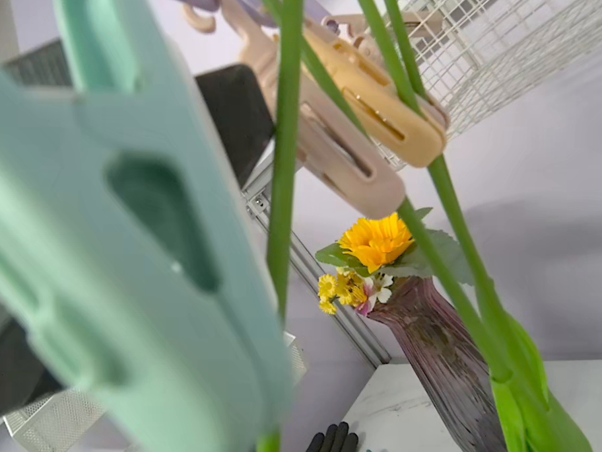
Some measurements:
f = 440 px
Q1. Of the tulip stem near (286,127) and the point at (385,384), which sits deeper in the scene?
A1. point at (385,384)

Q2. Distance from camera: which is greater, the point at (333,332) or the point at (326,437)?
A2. point at (333,332)

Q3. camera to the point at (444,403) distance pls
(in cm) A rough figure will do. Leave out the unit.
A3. 48

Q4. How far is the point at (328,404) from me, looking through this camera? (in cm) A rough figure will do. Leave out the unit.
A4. 79

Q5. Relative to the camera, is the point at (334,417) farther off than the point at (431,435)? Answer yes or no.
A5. yes

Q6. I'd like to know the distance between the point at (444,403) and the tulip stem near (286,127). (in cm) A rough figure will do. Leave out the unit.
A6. 47

